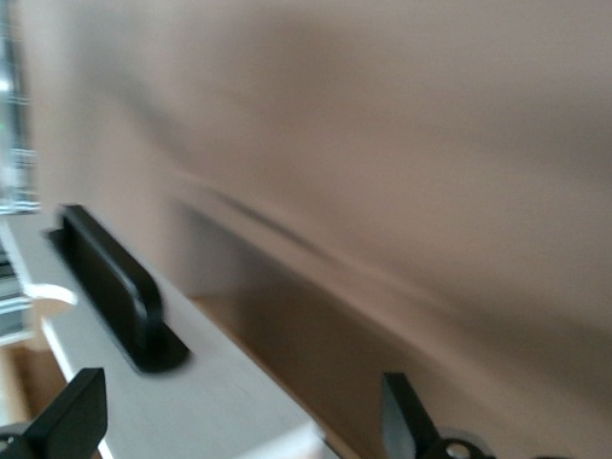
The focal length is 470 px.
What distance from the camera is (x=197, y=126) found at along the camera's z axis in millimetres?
461

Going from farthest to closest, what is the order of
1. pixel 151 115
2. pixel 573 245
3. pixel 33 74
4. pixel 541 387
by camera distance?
pixel 33 74 > pixel 151 115 > pixel 541 387 > pixel 573 245

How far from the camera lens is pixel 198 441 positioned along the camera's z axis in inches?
7.00

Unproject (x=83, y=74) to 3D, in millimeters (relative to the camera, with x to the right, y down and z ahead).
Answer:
(-352, -246, 708)

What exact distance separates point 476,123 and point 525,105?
2.6 cm

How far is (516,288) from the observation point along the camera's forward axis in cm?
24.4

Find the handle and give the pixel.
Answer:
(112,288)

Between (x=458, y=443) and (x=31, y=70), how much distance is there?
114.0 cm

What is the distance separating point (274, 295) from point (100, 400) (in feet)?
0.870

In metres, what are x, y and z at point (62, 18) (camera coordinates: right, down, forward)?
(-0.413, -0.357, 0.750)

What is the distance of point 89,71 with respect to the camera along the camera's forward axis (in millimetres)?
686

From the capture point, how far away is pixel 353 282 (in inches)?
13.04

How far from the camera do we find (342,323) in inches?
13.69

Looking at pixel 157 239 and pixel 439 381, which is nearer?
pixel 439 381

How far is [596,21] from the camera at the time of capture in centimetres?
19.7

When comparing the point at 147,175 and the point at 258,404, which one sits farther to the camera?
the point at 147,175

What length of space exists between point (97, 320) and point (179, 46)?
0.322m

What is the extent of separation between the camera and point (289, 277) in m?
0.388
